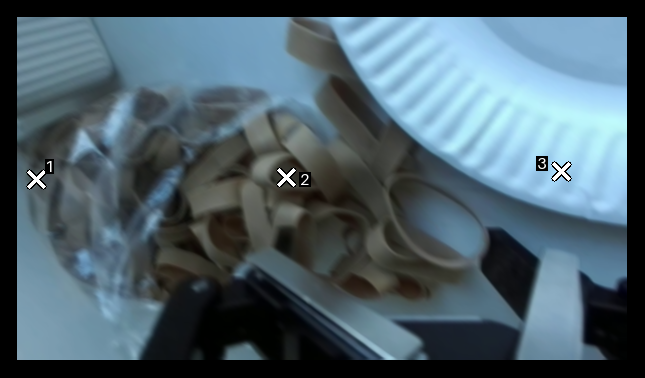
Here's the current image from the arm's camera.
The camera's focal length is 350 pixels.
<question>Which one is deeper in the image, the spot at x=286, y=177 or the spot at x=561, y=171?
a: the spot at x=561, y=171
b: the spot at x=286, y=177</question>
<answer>b</answer>
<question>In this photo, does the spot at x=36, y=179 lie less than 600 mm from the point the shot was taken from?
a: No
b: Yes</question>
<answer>b</answer>
